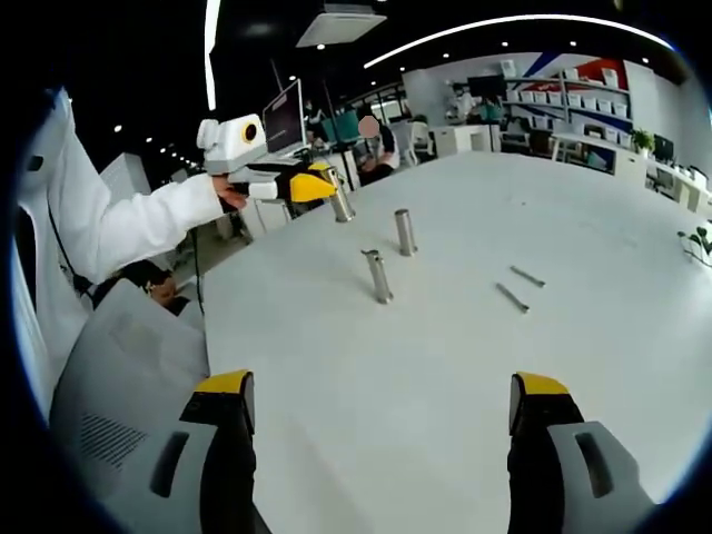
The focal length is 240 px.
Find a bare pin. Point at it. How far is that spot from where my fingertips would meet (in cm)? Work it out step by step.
Where the fingertips would meet: pixel (377, 380), depth ≈ 12.5 cm
Bare pin: pixel (405, 233), depth ≈ 31.7 cm
Ahead = object depth - fingertip depth = 31.7 - 12.5 = 19.2 cm
Right of the fingertips ≈ 4.4 cm
Down from the fingertips ≈ -11.6 cm
Total distance = √(ahead² + right² + down²) = √(19.2² + 4.4² + (-11.6)²) = 22.9 cm
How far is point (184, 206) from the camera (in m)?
0.23
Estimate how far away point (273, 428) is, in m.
0.16
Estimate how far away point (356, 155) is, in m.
2.38
